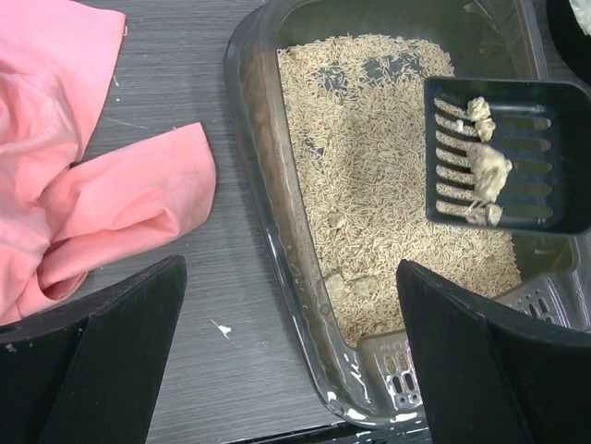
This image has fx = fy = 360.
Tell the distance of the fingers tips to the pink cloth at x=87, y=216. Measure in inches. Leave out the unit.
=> 8.4
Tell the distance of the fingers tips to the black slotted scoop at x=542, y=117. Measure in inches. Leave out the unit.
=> 8.1
